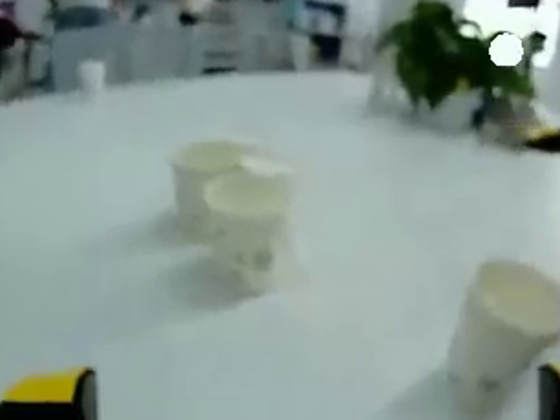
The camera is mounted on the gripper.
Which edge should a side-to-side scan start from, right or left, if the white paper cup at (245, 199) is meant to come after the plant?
right

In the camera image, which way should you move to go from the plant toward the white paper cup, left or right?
left

